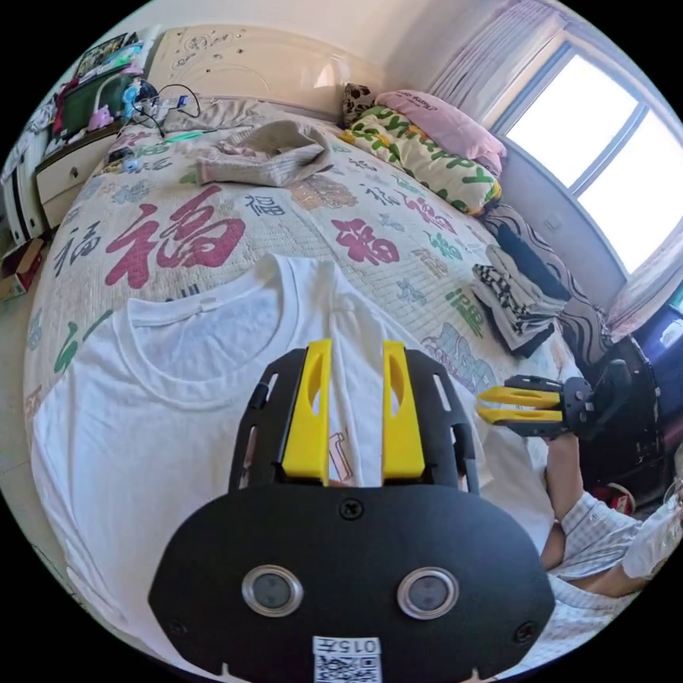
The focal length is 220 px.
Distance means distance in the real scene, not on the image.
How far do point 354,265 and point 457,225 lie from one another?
2.073 feet

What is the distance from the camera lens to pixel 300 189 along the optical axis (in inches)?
15.64

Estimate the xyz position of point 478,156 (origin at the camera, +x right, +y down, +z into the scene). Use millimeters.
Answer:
(735, -1019, 784)

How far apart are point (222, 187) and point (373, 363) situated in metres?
0.406

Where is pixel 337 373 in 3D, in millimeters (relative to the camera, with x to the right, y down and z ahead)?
(-5, 33, 229)

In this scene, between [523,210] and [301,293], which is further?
[523,210]

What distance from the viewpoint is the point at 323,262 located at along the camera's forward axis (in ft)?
0.996

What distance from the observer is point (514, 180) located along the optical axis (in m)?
0.903

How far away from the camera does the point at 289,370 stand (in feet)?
0.322

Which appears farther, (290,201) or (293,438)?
(290,201)

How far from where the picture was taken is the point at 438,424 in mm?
71

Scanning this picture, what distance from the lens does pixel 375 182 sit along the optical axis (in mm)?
578

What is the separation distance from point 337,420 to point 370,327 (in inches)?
4.99

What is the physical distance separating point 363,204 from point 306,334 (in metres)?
0.391

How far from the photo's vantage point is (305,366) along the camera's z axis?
3.94 inches

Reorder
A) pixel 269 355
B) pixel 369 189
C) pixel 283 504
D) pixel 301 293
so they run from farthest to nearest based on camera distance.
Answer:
1. pixel 369 189
2. pixel 301 293
3. pixel 269 355
4. pixel 283 504

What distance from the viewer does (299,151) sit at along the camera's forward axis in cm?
34.9

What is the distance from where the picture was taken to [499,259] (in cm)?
38.0

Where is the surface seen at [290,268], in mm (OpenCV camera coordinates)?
(-65, -92, 267)

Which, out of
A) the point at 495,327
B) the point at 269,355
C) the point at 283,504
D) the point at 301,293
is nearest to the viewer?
the point at 283,504

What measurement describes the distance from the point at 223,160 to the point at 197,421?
1.402ft

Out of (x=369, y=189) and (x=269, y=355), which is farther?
(x=369, y=189)

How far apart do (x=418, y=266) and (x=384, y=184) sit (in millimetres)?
423
